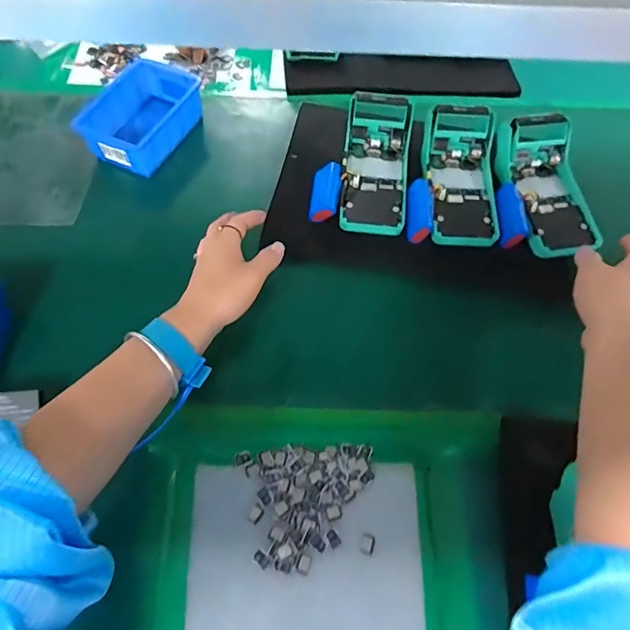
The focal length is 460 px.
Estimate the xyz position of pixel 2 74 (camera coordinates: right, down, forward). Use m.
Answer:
(-0.462, -0.356, 0.678)

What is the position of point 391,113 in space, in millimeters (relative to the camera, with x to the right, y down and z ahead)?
(89, -236, 537)

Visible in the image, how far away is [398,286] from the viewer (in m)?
0.514

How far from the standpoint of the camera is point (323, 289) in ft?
1.657

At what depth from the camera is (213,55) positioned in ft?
2.297

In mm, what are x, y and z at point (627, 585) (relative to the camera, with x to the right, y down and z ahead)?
(151, 131, 222)

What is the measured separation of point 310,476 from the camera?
0.415m

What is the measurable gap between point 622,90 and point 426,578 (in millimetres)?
712

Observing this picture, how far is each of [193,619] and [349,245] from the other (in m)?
0.377

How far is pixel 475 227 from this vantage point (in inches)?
20.30

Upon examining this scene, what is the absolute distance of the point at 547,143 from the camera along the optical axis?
21.10 inches

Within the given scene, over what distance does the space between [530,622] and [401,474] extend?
183 mm

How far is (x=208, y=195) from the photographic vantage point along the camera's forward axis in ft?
1.969

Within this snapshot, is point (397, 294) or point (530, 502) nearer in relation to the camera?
point (530, 502)

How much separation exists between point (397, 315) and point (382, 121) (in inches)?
9.18

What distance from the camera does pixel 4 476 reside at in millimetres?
274

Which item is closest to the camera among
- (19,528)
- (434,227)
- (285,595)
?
(19,528)

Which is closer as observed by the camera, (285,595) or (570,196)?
(285,595)

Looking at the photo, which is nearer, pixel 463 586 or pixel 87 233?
pixel 463 586

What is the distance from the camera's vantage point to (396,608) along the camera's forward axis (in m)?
0.374

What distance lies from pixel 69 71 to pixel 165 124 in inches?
11.10

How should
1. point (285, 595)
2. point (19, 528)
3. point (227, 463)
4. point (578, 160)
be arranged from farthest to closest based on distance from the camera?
point (578, 160)
point (227, 463)
point (285, 595)
point (19, 528)

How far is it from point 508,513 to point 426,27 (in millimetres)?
391
